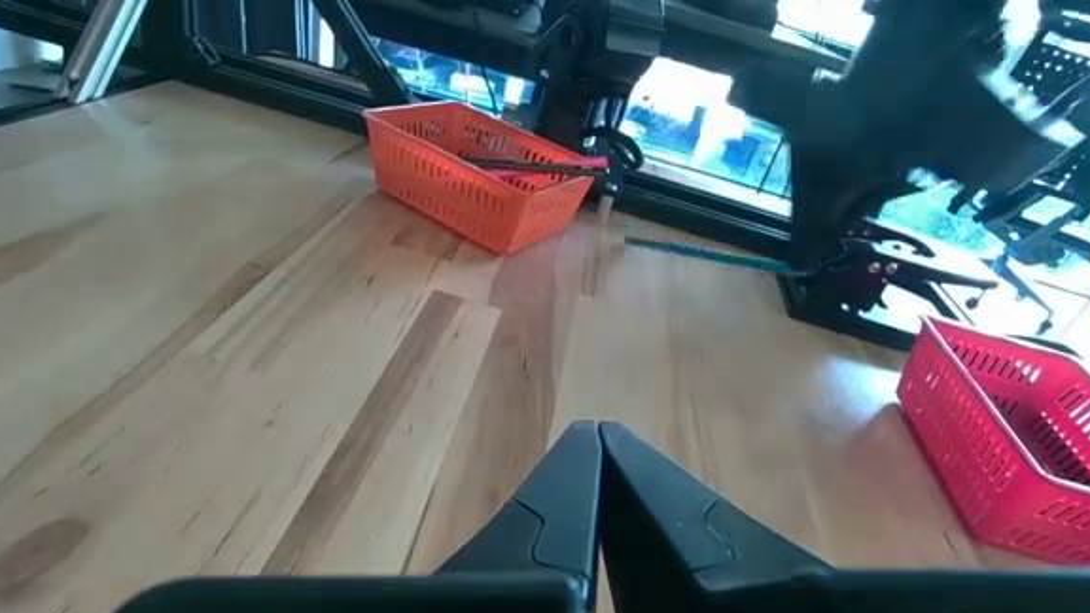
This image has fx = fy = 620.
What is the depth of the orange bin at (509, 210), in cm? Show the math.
True span ≈ 16.1 cm
Edge pixels: (368, 129), (570, 218)
Span in the image = √((570 - 368)² + (218 - 129)²) = 221 px
Distance = focal length · true span / span in the image = 620 · 16.1 / 221 = 45.2 cm
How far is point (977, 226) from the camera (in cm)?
301.8
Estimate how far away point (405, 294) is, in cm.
36.8
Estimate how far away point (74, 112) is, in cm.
45.0
